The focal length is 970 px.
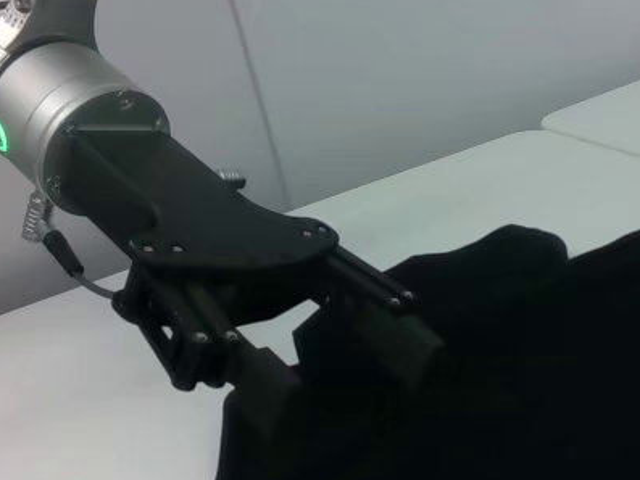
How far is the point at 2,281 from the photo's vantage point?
775 millimetres

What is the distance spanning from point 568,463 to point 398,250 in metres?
0.276

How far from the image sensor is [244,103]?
2.599ft

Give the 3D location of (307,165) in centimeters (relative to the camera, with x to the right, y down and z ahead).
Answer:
(-1.1, -6.3, 82.4)

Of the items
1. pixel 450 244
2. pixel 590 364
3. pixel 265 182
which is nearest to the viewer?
pixel 590 364

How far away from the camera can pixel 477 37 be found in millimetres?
843

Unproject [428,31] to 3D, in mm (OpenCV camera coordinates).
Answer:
(92, -178, 826)

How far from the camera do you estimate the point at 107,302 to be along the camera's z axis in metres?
0.703

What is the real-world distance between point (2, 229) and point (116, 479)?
1.121 feet

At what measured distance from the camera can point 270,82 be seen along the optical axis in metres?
0.795

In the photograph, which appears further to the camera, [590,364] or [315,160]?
[315,160]

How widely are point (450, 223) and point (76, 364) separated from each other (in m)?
0.265

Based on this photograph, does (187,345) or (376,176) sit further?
(376,176)

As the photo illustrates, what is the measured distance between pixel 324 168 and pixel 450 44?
0.503 feet

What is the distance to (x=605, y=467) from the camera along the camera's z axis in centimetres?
38.9

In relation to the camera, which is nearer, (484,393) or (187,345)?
(187,345)

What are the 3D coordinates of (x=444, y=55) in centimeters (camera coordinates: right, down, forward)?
(10.7, -16.0, 83.7)

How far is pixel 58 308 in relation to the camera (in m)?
0.716

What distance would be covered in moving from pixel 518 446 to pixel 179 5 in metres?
0.472

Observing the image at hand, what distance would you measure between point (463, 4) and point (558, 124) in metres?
0.132

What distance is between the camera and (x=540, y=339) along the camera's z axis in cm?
49.0

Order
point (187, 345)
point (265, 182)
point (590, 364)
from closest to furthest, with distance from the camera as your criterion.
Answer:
1. point (187, 345)
2. point (590, 364)
3. point (265, 182)

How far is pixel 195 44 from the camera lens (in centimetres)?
76.6
